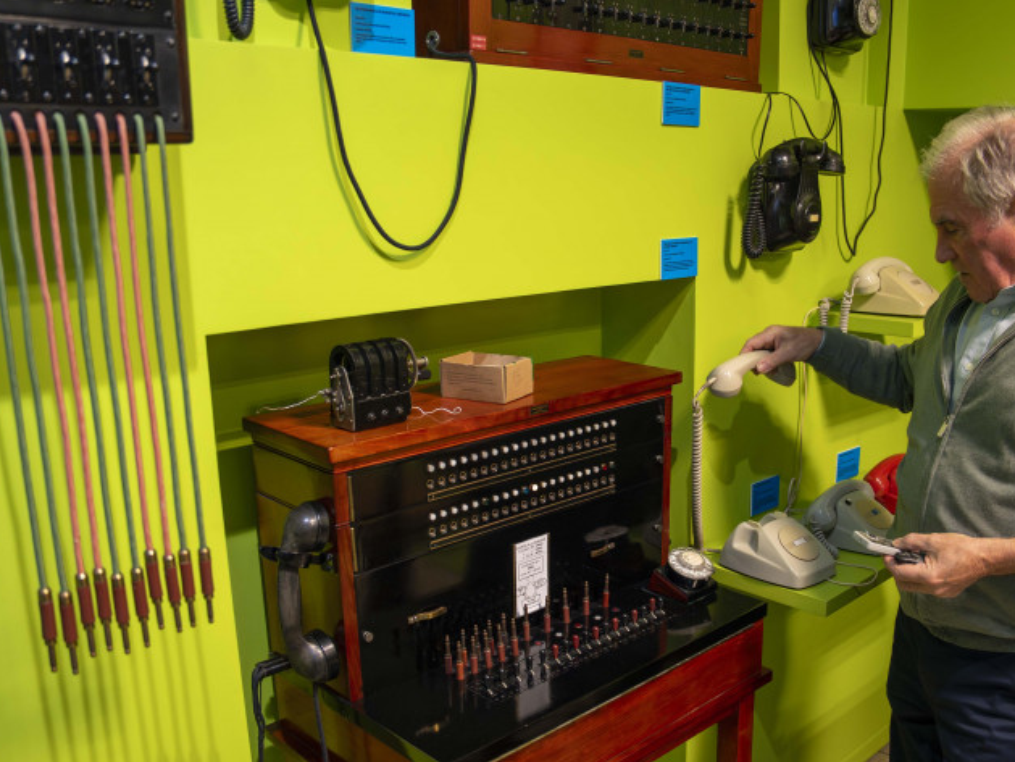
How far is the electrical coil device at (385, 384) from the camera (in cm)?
159.2
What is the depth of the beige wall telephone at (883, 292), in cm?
261.1
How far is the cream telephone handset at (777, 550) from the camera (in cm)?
221.1
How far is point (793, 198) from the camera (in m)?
2.32
